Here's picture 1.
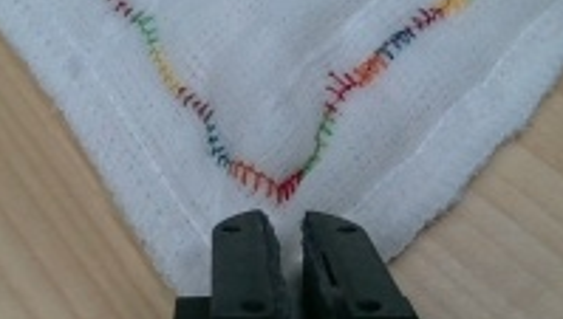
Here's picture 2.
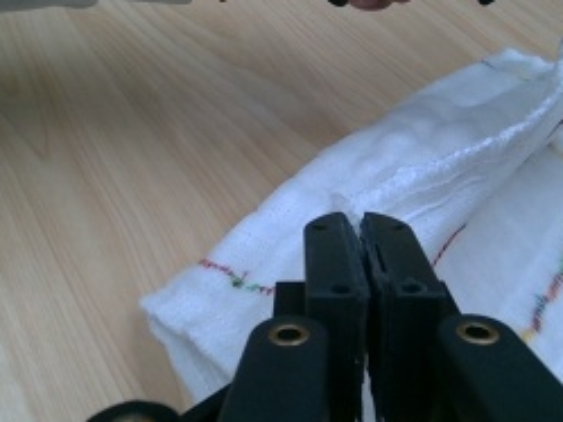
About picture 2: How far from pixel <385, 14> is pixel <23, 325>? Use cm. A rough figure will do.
30 centimetres
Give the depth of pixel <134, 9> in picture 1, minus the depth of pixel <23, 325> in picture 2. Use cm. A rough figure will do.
-5 centimetres
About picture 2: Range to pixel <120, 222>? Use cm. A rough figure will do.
22 centimetres
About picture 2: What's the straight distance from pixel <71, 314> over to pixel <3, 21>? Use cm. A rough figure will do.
20 centimetres
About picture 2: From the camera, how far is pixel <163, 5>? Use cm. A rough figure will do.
32 centimetres
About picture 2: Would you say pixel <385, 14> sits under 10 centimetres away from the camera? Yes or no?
no
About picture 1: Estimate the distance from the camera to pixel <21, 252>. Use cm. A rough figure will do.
12 centimetres
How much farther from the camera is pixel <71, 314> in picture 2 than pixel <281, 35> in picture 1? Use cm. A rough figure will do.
6 centimetres
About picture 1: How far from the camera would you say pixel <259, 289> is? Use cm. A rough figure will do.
8 centimetres
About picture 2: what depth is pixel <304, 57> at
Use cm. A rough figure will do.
30 centimetres
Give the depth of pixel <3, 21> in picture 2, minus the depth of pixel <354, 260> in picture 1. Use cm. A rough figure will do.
21 centimetres
